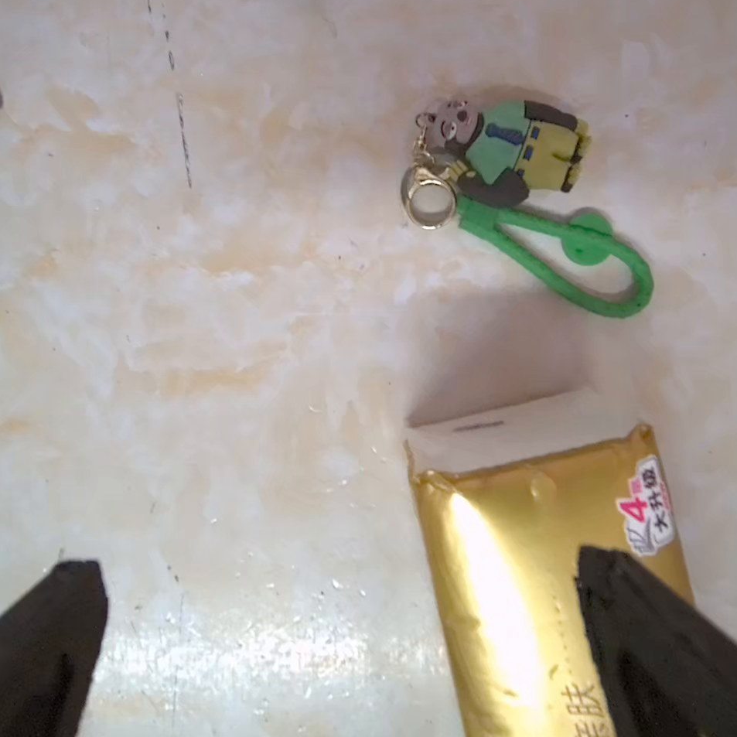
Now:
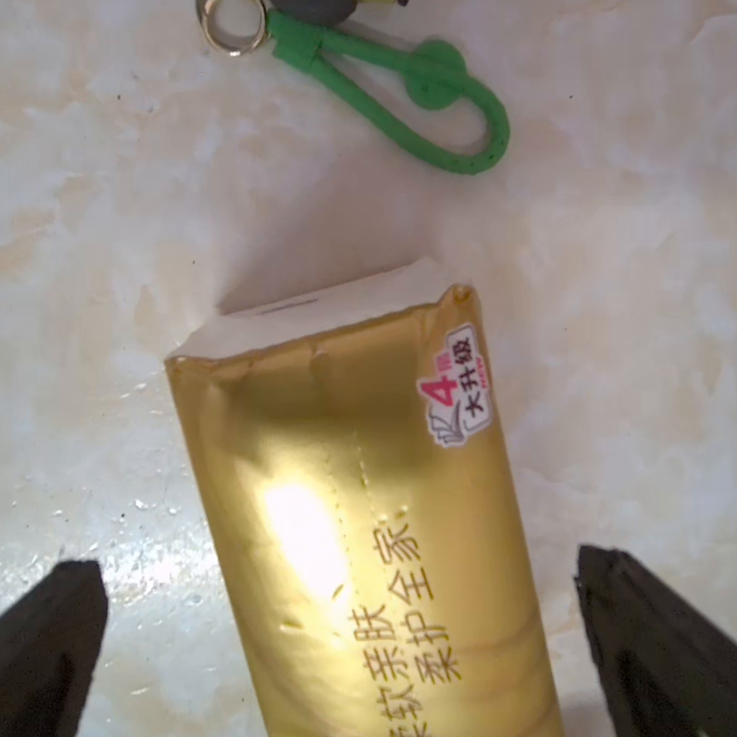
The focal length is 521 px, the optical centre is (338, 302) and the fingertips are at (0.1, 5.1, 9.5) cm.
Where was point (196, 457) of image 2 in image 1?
[433, 549]
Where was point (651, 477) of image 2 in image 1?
out of view
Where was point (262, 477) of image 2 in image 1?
[491, 570]
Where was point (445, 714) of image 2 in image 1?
out of view
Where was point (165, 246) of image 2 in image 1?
[368, 370]
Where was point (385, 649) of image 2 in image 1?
[594, 724]
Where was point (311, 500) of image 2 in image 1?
[531, 591]
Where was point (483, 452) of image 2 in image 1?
[670, 562]
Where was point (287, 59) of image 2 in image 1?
[469, 229]
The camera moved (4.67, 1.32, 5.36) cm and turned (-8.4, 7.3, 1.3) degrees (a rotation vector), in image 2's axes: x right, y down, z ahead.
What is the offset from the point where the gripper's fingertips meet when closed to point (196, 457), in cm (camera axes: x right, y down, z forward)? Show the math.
Match in image 1: (433, 549)
Lens distortion: small
With the camera's turn undone = (433, 549) rotated by (8.4, -7.3, -1.3) degrees = (367, 457)
Parallax in x = 367 - 196 = 171 px
Pixels from centre = 367 - 338 = 29 px
Depth = (focal length * move right - pixels from centre * move ahead) / parallax = (521 * 4.67 - 29 * 5.36) / 171 = (2433.07 - 155.44) / 171 = 2277.63 / 171 = 13.3 cm
Right of the camera: about -3.6 cm
Down from the camera: about 3.7 cm
Offset = (right, down, depth) - fingertips = (-3.6, 3.7, 13.3) - (0.1, 5.1, 9.5) = (-3.7, -1.4, 3.8) cm
Is that point where the fingertips would close? no
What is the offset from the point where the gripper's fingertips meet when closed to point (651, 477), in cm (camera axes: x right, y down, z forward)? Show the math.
Match in image 1: out of view, so can't triangulate
Depth: about 21.7 cm
Right of the camera: about 13.1 cm
Down from the camera: about 6.8 cm
Offset = (right, down, depth) - fingertips = (13.1, 6.8, 21.7) - (0.1, 5.1, 9.5) = (13.0, 1.7, 12.2) cm
Is that point where the fingertips would close? no
